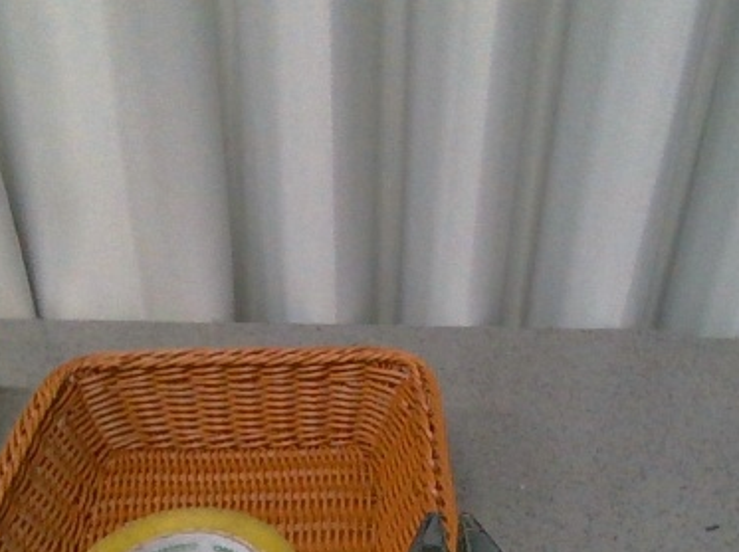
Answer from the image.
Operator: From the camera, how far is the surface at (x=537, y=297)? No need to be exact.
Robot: 0.71 m
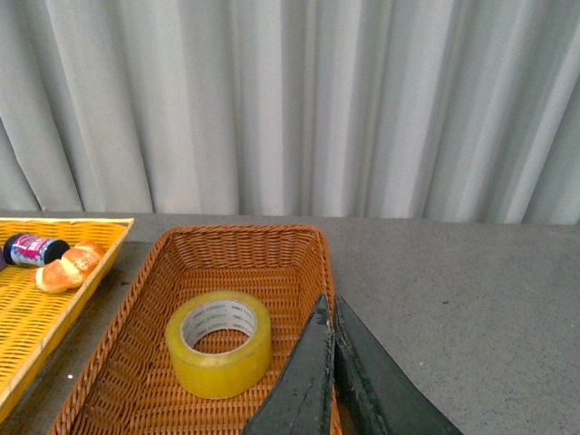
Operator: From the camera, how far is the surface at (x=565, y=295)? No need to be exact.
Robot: 0.52 m
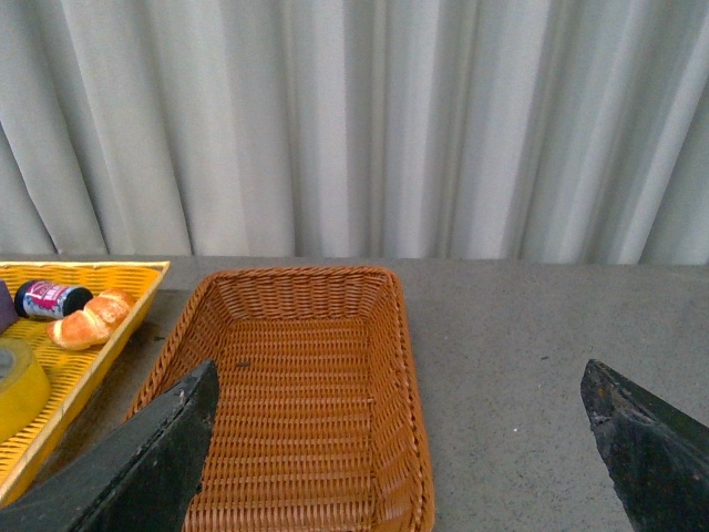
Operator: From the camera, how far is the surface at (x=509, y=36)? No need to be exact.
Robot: 0.57 m
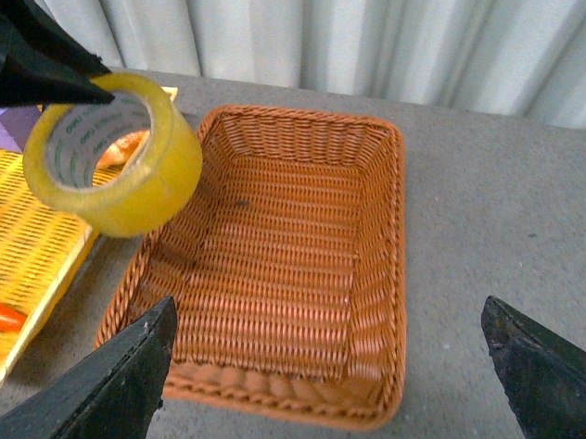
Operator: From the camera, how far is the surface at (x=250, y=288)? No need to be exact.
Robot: 0.37 m
